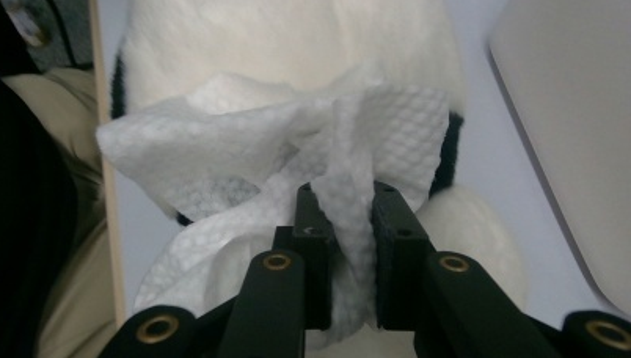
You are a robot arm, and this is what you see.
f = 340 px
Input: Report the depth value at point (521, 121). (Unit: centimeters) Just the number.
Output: 26.7
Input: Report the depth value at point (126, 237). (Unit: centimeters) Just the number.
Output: 21.1
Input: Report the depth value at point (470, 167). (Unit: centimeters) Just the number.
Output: 24.9
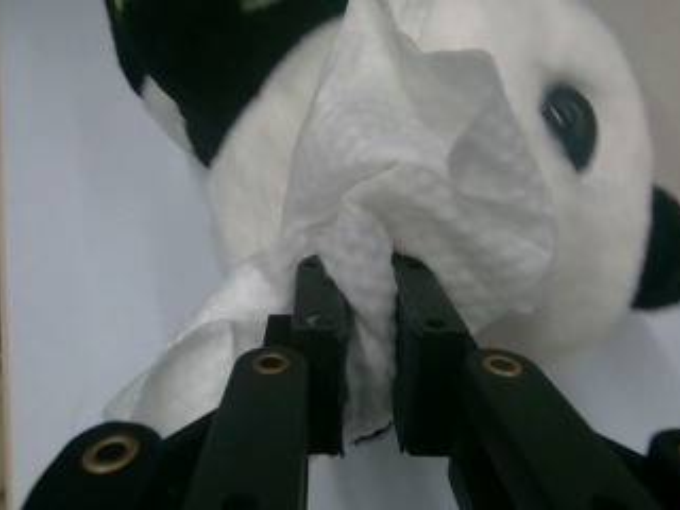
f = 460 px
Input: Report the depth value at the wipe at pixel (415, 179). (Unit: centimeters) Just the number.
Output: 9.3
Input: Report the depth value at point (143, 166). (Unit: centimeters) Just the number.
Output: 22.1
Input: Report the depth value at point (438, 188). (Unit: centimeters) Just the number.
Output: 9.4
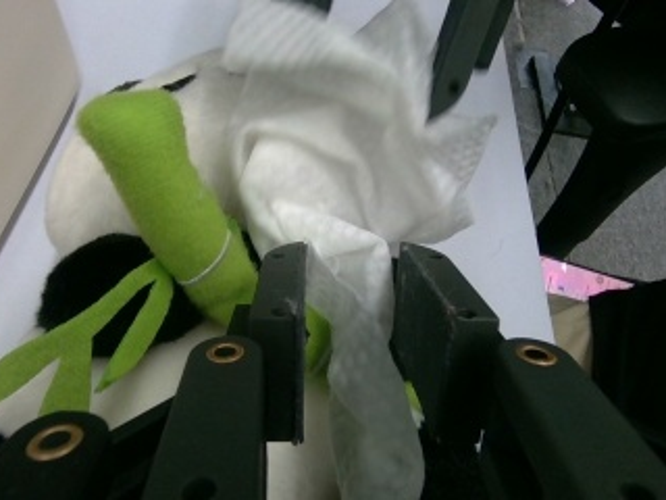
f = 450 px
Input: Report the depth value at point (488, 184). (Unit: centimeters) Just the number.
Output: 29.0
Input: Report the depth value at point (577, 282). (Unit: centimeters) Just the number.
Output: 50.6
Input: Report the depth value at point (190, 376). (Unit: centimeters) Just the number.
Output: 6.2
